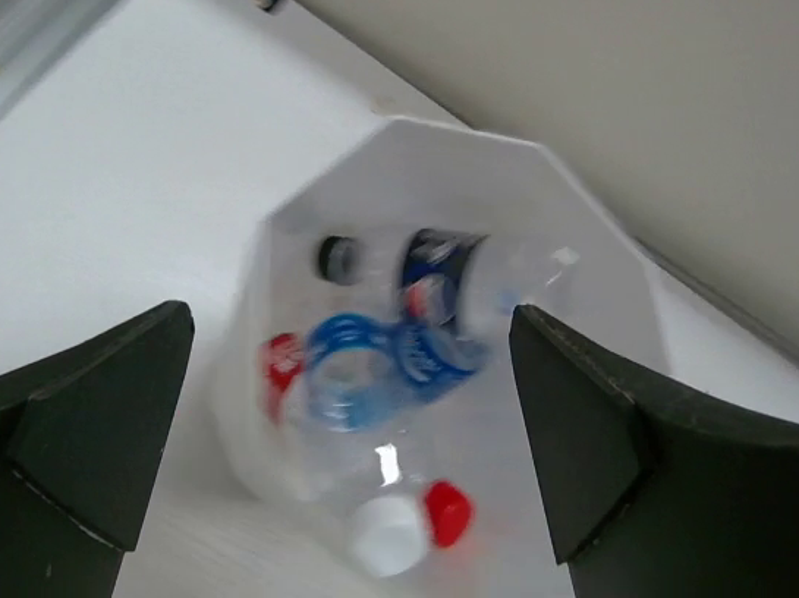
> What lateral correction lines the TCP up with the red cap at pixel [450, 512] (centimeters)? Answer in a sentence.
I need to move sideways to line up with the red cap at pixel [450, 512], and the move is 5.0 cm to the right.
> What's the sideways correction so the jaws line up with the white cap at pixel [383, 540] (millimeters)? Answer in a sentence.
The horizontal offset in the image from the tool tip to the white cap at pixel [383, 540] is 11 mm to the right.
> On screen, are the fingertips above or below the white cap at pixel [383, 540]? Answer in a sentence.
In the photo, the fingertips are above the white cap at pixel [383, 540].
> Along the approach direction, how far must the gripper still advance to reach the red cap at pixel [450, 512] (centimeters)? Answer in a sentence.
The remaining forward travel before the fingers are even with the red cap at pixel [450, 512] is 0.7 cm.
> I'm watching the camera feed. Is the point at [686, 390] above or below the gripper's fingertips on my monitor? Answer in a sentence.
The point at [686, 390] appears below the gripper's fingertips in the image.
